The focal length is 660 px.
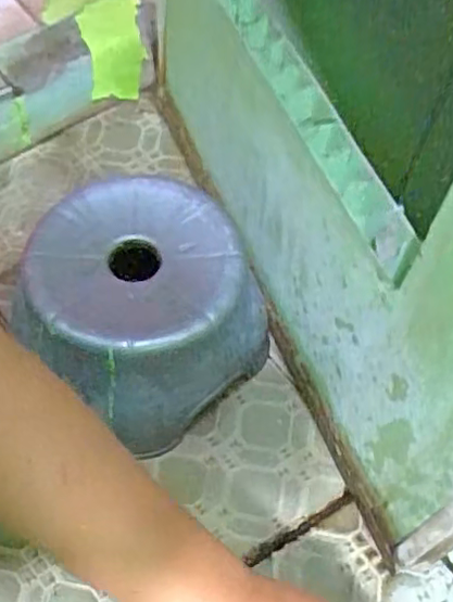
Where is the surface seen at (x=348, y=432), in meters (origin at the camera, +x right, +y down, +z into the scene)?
(0.103, 0.114, 0.572)

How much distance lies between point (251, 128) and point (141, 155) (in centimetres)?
25.6

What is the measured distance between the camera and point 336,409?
0.58m

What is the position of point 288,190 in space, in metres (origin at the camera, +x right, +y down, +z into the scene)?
(0.046, -0.083, 0.586)

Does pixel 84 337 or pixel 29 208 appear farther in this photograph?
pixel 29 208

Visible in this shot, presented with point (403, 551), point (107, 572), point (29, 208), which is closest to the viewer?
point (107, 572)

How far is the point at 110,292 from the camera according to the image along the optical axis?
22.71 inches

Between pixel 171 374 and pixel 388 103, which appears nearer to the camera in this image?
pixel 171 374

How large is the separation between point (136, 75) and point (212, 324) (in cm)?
46.5

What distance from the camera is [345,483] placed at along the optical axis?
0.60 m

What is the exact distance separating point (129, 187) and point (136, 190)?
0.038 ft

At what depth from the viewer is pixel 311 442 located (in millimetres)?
631

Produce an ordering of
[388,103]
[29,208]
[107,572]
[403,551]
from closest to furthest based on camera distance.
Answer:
[107,572] < [403,551] < [29,208] < [388,103]

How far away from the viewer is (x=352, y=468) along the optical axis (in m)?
0.58

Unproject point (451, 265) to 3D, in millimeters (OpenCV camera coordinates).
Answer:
(119, -14, 393)

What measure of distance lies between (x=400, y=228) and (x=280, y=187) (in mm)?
132

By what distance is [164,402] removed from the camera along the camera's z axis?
1.867ft

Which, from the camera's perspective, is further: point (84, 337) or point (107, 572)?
point (84, 337)

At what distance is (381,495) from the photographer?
0.54m

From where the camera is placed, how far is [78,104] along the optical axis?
0.91 meters

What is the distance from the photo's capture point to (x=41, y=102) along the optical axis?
2.885 ft

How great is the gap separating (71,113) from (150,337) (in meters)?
0.46

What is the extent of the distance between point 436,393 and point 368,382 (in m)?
0.09
